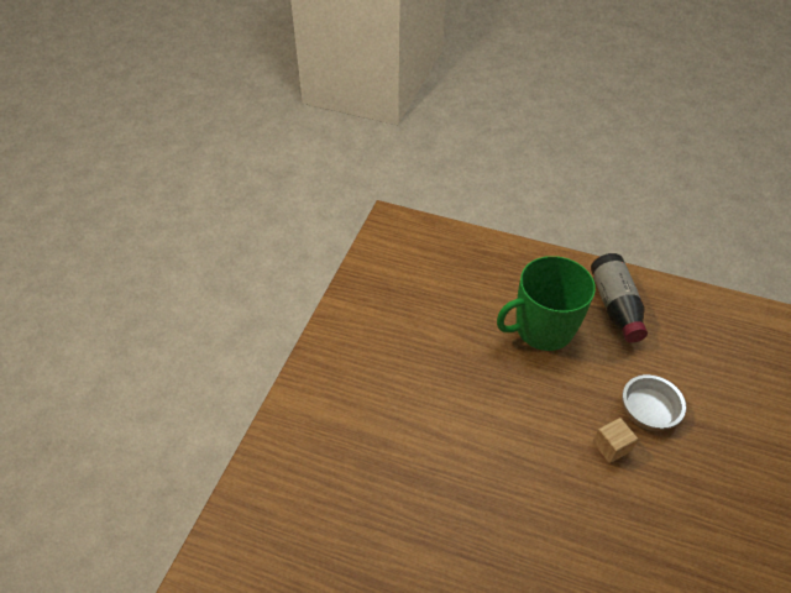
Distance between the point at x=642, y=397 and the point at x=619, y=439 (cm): 9.8 centimetres
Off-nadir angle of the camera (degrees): 40 deg
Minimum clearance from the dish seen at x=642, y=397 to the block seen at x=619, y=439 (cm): 2.3 centimetres
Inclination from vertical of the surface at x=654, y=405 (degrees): 90 deg
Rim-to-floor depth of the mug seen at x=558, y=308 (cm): 9.1 centimetres
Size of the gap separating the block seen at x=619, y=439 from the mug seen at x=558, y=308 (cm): 12.6 centimetres
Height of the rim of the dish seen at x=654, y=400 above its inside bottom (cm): 1.7 centimetres
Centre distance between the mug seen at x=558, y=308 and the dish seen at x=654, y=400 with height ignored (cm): 17.2 centimetres
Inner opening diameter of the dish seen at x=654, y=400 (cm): 6.7 centimetres
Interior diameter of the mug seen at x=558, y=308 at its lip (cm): 9.1 centimetres
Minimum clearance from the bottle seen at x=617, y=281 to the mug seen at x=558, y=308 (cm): 4.1 centimetres
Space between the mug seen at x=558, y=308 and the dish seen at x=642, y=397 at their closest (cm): 9.0 centimetres
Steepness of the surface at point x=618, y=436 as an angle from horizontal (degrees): 0 deg
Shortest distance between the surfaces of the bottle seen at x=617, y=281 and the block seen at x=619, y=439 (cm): 13.0 centimetres
